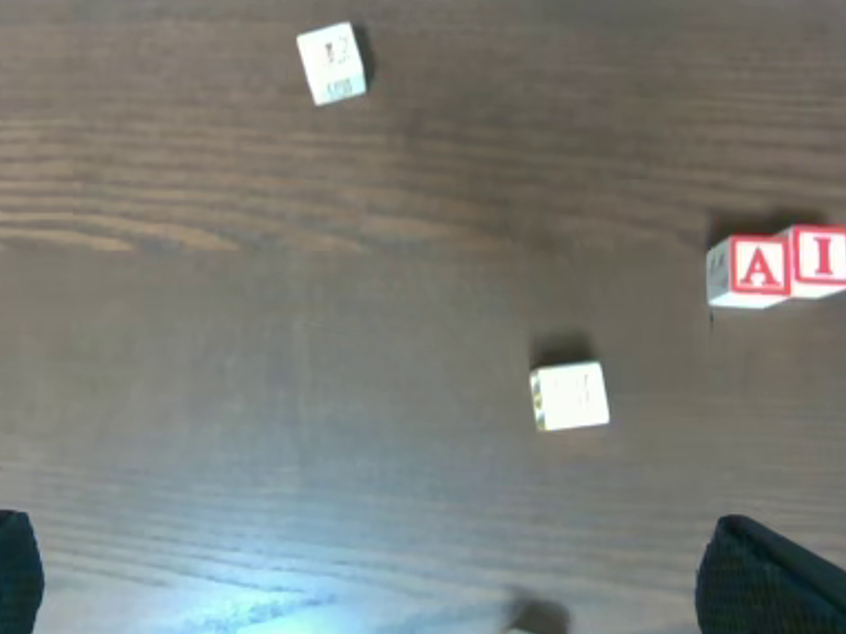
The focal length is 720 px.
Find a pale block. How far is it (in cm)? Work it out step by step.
Pixel: (570, 393)
Edges: (535, 401), (605, 391)
Size in pixels = √((605 − 535)² + (401 − 391)²) = 71 px
Actual size ≈ 3.4 cm
Distance = focal length × actual size ÷ size in pixels = 720 × 3.4 ÷ 71 = 34.5 cm
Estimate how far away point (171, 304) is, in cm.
40.2
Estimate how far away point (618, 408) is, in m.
0.375
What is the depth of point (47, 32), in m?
0.440
